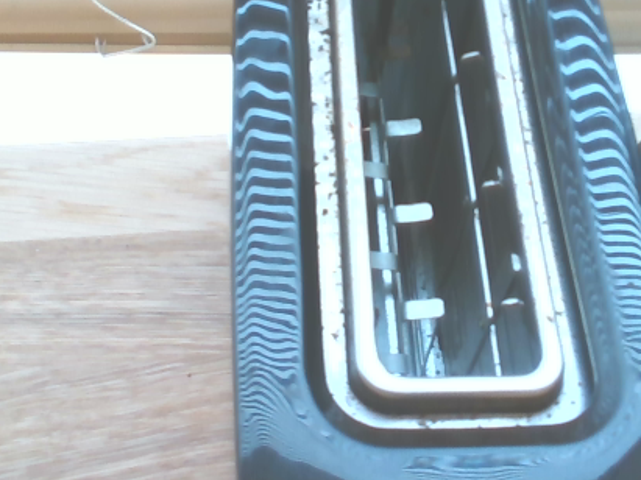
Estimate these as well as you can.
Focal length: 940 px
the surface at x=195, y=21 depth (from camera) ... 15.2 inches
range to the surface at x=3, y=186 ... 13.5 inches
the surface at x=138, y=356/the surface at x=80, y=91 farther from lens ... The surface at x=80, y=91
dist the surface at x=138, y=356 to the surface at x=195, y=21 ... 5.8 inches
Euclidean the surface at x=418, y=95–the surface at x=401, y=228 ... 2.0 inches
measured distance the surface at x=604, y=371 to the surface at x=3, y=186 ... 9.6 inches
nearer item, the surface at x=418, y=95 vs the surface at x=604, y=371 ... The surface at x=604, y=371
